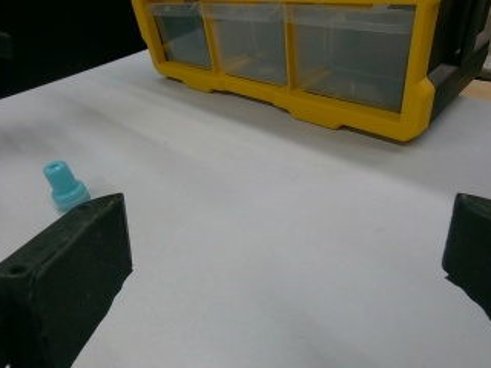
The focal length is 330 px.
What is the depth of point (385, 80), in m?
0.268
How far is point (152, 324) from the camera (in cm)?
17.6
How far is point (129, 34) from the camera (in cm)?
89.4
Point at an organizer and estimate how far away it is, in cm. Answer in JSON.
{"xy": [361, 65], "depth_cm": 27.7}
